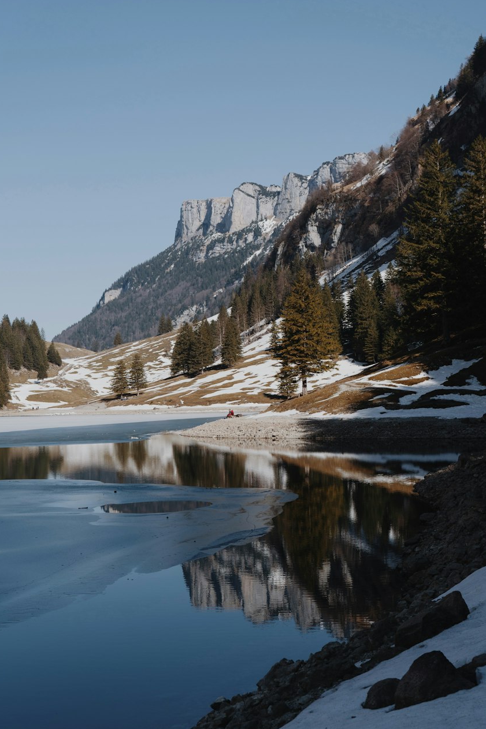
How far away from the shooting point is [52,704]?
9.89 m

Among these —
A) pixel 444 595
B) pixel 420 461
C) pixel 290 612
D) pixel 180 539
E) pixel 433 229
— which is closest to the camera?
pixel 444 595

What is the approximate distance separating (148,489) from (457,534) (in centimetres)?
1764

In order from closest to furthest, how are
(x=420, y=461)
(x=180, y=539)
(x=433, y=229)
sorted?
(x=180, y=539), (x=420, y=461), (x=433, y=229)

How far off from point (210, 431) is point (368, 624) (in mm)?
48676

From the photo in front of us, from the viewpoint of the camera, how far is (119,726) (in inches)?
363

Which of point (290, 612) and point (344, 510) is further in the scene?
point (344, 510)

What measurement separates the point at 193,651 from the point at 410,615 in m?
4.13

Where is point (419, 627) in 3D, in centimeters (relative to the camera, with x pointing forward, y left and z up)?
(818, -237, -353)

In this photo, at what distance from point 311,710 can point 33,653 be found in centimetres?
663

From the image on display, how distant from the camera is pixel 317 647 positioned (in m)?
11.5

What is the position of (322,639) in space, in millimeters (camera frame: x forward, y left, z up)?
(11904, -1546, -5355)

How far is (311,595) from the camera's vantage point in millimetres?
14382

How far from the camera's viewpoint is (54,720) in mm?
9437

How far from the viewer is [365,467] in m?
34.1

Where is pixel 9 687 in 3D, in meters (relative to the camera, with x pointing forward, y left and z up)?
(10.50, 3.96, -5.49)

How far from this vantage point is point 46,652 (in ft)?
38.8

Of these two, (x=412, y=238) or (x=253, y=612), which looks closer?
(x=253, y=612)

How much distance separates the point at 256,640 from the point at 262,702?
3.21 metres

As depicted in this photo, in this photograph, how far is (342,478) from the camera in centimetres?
3093

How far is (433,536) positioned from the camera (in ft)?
59.1

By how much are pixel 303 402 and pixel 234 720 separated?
184ft

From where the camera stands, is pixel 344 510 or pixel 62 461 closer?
pixel 344 510
